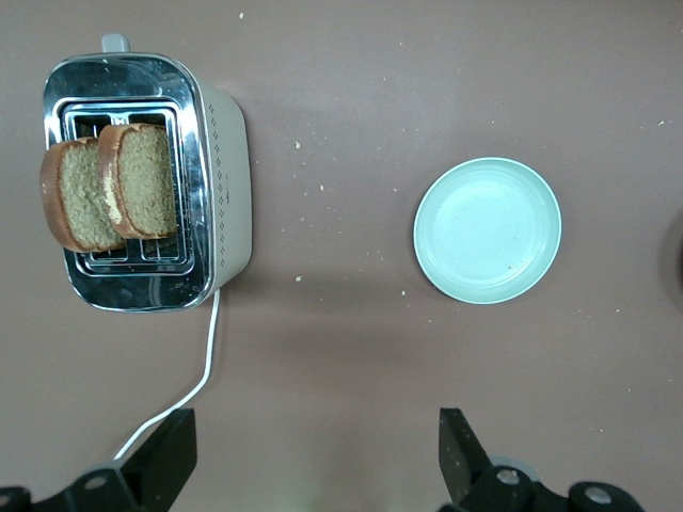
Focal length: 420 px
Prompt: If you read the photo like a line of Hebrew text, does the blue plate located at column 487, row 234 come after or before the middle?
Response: Before.

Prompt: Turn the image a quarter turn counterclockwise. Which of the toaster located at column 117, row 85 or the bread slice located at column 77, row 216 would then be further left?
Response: The toaster.

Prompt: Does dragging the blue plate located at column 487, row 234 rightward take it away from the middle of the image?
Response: Yes.

